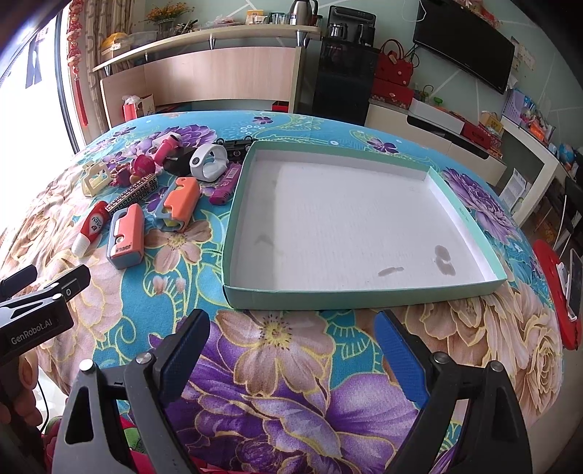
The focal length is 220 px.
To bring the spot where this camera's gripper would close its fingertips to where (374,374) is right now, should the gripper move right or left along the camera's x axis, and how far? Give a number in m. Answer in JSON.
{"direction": "right", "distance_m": 0.059}

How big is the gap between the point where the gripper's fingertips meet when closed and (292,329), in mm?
34

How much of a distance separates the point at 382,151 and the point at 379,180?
120 mm

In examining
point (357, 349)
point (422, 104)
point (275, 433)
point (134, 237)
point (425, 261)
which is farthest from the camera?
point (422, 104)

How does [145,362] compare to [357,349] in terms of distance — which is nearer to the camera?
[145,362]

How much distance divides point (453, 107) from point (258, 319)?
2062 millimetres

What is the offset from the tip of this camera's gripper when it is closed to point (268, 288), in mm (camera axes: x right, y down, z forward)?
(-18, -7, 46)

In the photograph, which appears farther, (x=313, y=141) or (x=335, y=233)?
(x=313, y=141)

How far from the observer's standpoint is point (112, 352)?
0.399 ft

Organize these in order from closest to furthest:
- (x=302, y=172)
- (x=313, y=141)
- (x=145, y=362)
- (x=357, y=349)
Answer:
(x=145, y=362)
(x=357, y=349)
(x=302, y=172)
(x=313, y=141)

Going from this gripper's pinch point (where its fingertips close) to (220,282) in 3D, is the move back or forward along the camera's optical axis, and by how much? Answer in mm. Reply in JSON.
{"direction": "forward", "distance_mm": 46}

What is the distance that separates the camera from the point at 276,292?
0.141 m

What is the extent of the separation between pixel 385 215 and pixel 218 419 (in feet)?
0.848

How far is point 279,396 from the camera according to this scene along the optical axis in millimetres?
124

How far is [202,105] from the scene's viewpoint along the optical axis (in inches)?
56.53

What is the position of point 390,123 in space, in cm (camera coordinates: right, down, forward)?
(62.5, -79.9, 113.0)

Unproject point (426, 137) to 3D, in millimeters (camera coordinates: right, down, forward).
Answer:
(897, -748, 1138)

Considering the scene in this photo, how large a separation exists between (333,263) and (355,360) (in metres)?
0.086

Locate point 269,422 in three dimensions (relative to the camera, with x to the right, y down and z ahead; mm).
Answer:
(-13, 109, 111)

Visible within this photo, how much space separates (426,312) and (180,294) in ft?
0.696

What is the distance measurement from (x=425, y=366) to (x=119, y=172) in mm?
369

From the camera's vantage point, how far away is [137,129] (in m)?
0.394

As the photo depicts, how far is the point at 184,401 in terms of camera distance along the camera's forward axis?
11.2 centimetres

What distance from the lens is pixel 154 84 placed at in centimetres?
110.6

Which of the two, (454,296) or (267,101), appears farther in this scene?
(267,101)

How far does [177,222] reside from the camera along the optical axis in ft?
0.658

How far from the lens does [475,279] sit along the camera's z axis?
19.5 centimetres
